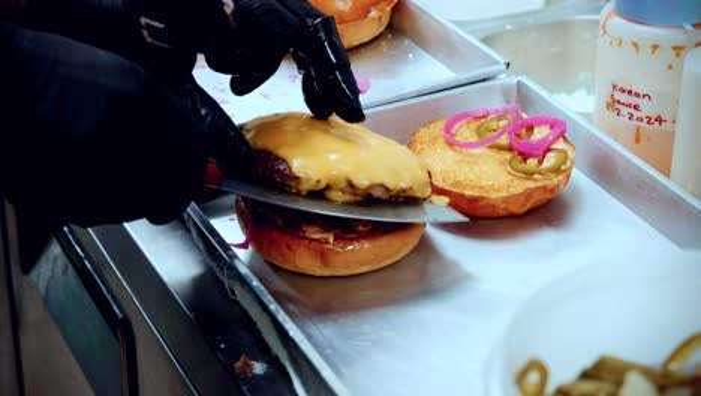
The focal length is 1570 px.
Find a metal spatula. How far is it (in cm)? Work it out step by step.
Position in the image: (346, 210)
Edges: (211, 186), (466, 219)
Size in pixels = √((466 − 211)² + (219 − 186)²) = 257 px
Actual size ≈ 15.3 cm
Depth = focal length × actual size ÷ size in pixels = 1570 × 15.3 ÷ 257 = 93.5 cm
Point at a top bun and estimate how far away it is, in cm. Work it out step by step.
Position in the image: (486, 174)
Edges: (409, 147), (559, 192)
Size in pixels = √((559 − 409)² + (192 − 147)²) = 157 px
Actual size ≈ 10.1 cm
Depth = focal length × actual size ÷ size in pixels = 1570 × 10.1 ÷ 157 = 101.0 cm
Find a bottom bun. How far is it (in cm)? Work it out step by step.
Position in the image: (324, 242)
Edges: (243, 230), (412, 249)
Size in pixels = √((412 − 243)² + (249 − 230)²) = 170 px
Actual size ≈ 10.3 cm
Depth = focal length × actual size ÷ size in pixels = 1570 × 10.3 ÷ 170 = 95.1 cm
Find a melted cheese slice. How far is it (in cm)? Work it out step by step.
Position in the image: (340, 158)
Edges: (244, 128), (430, 186)
Size in pixels = √((430 − 244)² + (186 − 128)²) = 195 px
Actual size ≈ 11.8 cm
Depth = focal length × actual size ÷ size in pixels = 1570 × 11.8 ÷ 195 = 95.0 cm
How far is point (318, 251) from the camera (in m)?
0.942
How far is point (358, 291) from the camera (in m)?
0.955
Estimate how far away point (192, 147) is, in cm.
86.8
